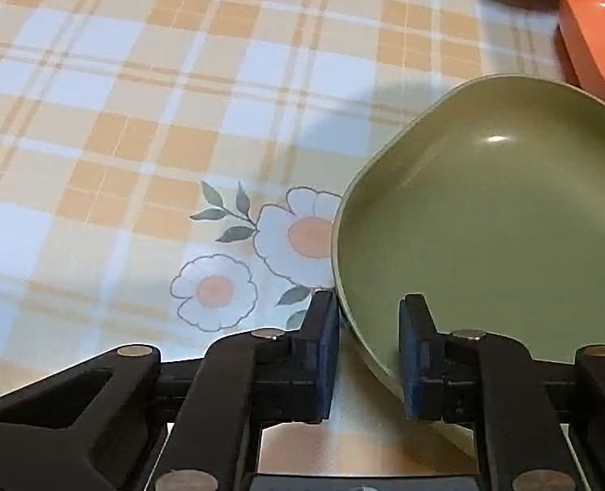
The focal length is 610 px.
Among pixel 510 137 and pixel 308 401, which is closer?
pixel 308 401

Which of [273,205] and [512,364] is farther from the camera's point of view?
[273,205]

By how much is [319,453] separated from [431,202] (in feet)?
0.287

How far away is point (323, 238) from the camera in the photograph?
0.683 ft

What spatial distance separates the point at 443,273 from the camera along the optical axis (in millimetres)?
183

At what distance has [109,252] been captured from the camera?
19.7 centimetres

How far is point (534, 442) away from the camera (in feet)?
0.224

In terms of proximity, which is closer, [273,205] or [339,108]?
[273,205]

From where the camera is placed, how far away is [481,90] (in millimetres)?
213

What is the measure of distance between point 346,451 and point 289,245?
72 millimetres

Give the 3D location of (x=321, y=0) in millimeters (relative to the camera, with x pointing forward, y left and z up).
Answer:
(276, -8, 117)

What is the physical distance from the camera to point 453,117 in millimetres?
209

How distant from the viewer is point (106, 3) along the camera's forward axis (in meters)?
0.260

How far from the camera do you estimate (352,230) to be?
17.6cm

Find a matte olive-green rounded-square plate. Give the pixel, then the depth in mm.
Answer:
(540, 216), 211 mm

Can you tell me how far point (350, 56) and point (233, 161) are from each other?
0.078 metres

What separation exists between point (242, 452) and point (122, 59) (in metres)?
0.210

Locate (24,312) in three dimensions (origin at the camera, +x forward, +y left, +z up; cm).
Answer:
(18.2, 9.0, -2.4)
